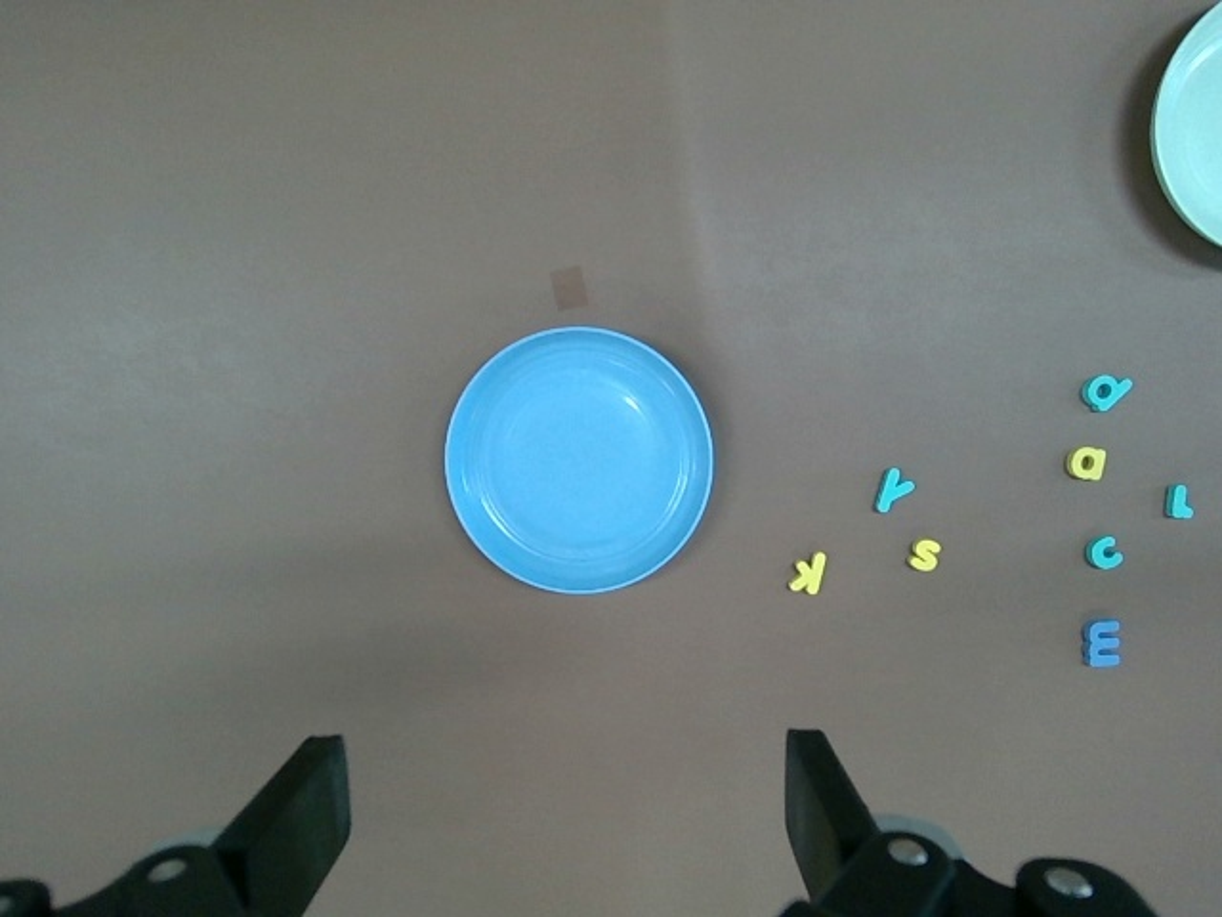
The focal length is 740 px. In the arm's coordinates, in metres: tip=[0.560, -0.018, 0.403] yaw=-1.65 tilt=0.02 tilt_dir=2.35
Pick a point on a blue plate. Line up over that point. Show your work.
Blue plate: at (579, 444)
Spot straight below the gripper: (612, 492)
Gap right in the image: about -0.024 m
Gap up in the image: about 0.038 m
Image right, in the arm's axes = (cos(yaw), sin(yaw)) = (cos(-1.65), sin(-1.65)) = (-0.079, -0.997)
Image up, in the arm's axes = (-sin(yaw), cos(yaw)) = (0.997, -0.079)
Move = gap right * image right + gap up * image up = -0.024 * (-0.079, -0.997) + 0.038 * (0.997, -0.079) = (0.040, 0.021) m
Target = tip + move = (0.560, -0.018) + (0.040, 0.021) = (0.600, 0.003) m
Length of the move = sqrt(0.040^2 + 0.021^2) = 0.045 m
Lined up before the move (within 0.02 m)? 0.045 >= 0.02, so no
